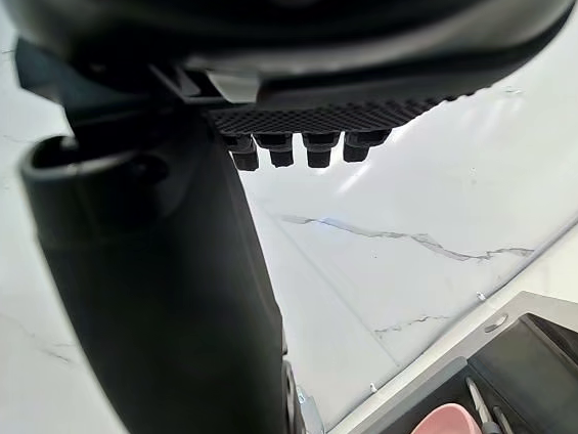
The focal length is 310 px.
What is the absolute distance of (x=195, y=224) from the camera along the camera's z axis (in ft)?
0.156

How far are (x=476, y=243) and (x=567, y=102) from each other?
22.7 cm

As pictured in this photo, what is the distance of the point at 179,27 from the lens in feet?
0.128

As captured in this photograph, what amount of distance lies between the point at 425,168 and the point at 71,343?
77.9cm

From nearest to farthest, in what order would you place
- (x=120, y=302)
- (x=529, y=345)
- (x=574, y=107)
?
(x=120, y=302) < (x=529, y=345) < (x=574, y=107)

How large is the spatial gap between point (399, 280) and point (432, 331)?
0.267 feet

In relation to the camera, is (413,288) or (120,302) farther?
(413,288)

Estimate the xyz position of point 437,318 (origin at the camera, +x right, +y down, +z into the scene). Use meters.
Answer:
(0.213, 0.146, 0.438)

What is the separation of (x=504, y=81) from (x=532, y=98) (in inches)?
1.78

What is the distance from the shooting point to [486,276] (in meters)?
0.420

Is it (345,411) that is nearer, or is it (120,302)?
(120,302)

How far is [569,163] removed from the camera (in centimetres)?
39.4

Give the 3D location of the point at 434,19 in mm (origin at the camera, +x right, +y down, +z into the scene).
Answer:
(18, -25, 38)

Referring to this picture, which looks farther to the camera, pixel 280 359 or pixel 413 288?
pixel 413 288

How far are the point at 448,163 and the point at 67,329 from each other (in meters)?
0.817

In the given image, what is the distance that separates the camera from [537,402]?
0.248 meters

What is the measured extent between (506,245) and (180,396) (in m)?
0.484

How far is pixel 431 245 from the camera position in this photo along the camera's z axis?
0.451m

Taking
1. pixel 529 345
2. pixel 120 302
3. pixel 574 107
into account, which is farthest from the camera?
pixel 574 107

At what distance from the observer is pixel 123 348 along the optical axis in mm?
46

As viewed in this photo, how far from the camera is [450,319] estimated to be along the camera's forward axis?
0.432 meters

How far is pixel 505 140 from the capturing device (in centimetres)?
42.7

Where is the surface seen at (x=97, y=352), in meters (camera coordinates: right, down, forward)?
(-0.028, 0.020, 0.047)
